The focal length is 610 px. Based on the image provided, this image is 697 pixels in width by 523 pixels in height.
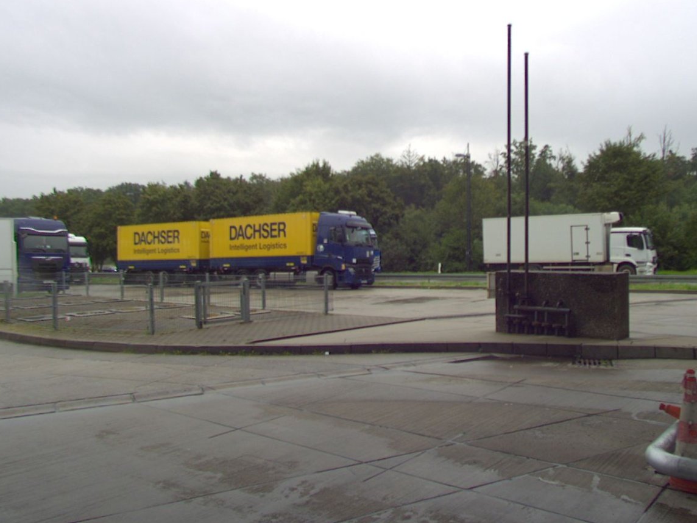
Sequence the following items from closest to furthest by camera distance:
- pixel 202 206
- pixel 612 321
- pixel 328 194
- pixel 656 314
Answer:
pixel 612 321 → pixel 656 314 → pixel 328 194 → pixel 202 206

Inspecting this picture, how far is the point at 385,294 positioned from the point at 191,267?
14.1 meters

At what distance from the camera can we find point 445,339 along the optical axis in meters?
9.84

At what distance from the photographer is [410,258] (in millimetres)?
53297

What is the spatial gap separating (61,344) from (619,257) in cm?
3116

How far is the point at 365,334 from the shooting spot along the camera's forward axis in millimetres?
10884

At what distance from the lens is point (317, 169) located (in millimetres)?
56640

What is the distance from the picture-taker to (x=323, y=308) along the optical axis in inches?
574

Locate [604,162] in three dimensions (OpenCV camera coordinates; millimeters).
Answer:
(18548, -6973, 43277)

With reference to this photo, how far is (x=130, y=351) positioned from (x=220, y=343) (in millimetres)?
1507

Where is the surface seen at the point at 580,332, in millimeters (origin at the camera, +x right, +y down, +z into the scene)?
(3778, 1124, 9756)

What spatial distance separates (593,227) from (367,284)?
14148mm

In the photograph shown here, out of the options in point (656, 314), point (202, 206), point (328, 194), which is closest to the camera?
point (656, 314)

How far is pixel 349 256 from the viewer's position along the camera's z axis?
3044 centimetres

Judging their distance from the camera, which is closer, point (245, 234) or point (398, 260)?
point (245, 234)

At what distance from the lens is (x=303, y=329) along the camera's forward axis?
39.1 feet

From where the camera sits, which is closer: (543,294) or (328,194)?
(543,294)

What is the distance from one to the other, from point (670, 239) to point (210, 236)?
29.6 meters

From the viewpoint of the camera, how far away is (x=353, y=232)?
32973mm

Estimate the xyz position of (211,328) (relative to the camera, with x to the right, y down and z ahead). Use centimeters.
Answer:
(-273, 129, 1227)

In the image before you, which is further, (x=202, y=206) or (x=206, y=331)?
(x=202, y=206)

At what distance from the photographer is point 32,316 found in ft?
51.3

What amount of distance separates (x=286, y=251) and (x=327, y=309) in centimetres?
1851
